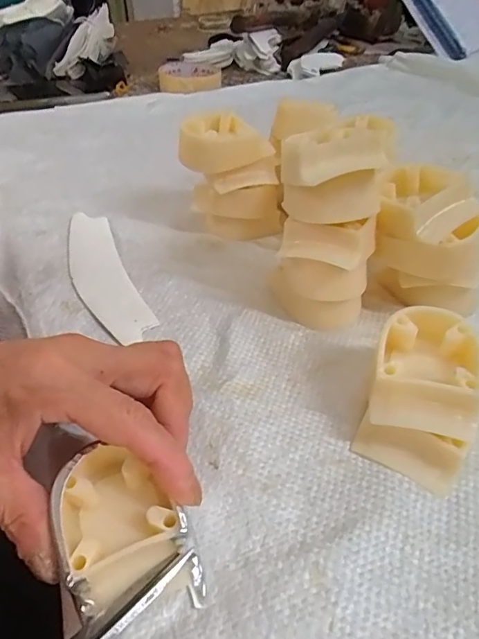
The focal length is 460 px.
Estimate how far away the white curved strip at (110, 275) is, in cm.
31.4
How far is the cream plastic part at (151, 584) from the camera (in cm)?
17.6
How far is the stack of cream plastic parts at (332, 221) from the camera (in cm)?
26.3
